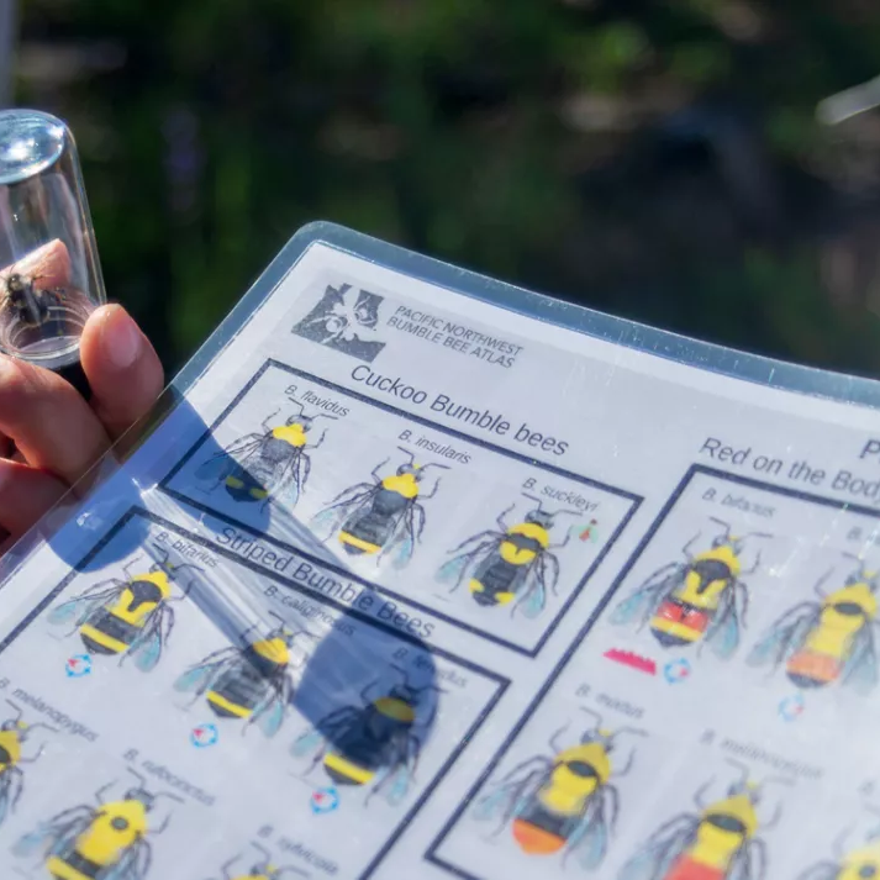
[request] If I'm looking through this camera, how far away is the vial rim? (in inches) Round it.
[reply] ~16 inches
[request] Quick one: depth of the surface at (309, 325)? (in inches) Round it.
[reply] ~16 inches
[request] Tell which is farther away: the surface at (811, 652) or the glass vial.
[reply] the glass vial
